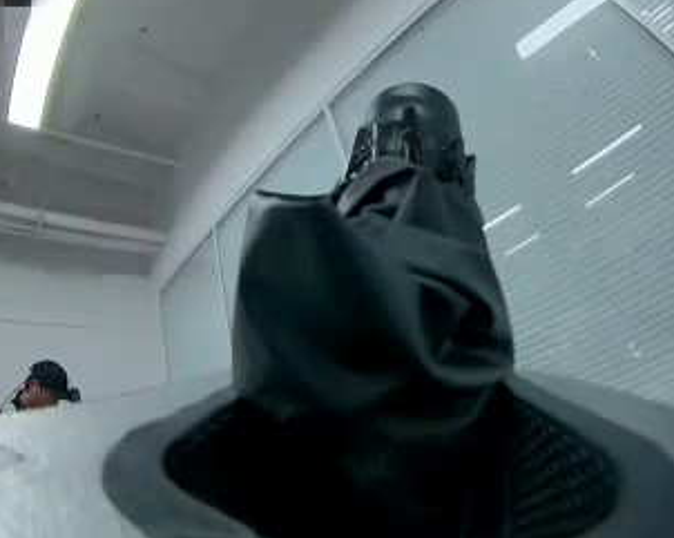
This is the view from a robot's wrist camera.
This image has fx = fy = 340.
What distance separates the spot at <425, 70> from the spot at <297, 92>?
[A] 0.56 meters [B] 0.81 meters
B
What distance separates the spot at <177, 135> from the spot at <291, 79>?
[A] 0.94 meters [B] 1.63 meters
B
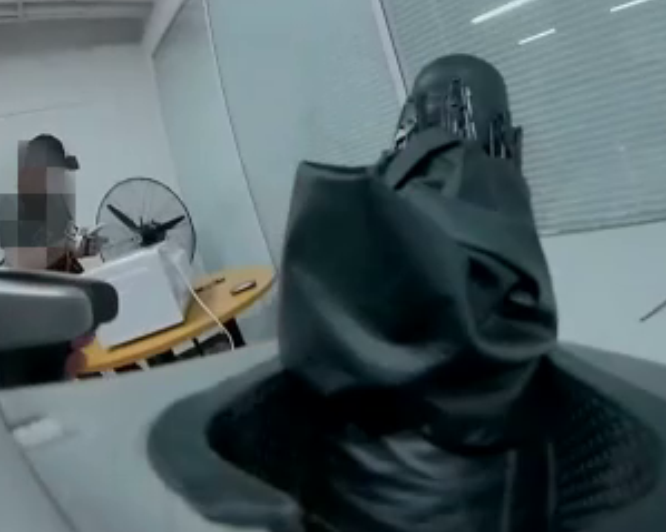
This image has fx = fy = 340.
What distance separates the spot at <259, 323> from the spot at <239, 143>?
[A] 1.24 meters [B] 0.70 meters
A
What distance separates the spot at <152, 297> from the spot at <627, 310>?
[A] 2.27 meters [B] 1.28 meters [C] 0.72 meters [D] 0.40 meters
B
